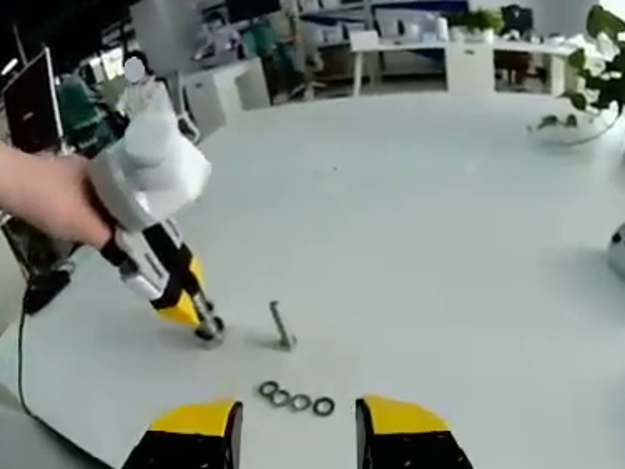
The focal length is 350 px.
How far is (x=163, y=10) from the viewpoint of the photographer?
446.6 cm

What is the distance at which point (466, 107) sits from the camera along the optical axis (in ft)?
2.90

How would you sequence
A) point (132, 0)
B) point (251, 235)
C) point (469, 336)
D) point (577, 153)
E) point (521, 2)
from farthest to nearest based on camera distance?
point (132, 0)
point (521, 2)
point (577, 153)
point (251, 235)
point (469, 336)

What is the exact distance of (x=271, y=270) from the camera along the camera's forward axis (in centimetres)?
44.5

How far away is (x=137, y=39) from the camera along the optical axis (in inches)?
182.94

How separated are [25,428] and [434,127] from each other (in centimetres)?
94.5

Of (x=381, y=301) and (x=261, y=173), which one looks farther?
(x=261, y=173)

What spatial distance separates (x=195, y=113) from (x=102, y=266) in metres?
3.30

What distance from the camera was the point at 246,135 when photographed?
99.3 cm

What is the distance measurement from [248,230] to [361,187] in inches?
7.91

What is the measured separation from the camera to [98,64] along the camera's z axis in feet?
14.13

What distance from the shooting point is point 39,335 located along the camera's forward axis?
40.7 cm

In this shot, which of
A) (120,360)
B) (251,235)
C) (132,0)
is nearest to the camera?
(120,360)

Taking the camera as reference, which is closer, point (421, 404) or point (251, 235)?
point (421, 404)

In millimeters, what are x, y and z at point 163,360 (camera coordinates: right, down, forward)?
(-161, 137, 344)

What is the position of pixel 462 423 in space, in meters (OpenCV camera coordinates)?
(0.122, 0.147, 0.233)

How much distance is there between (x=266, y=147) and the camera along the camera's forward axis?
857 mm

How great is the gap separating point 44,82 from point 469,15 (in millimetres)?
3281

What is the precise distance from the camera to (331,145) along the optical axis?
2.565 feet

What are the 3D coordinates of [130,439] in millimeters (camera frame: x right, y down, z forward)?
(-170, 196, 261)

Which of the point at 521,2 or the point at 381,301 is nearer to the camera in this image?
the point at 381,301

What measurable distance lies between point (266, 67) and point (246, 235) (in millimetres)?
4046

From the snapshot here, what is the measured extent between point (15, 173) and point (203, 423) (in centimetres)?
22.4
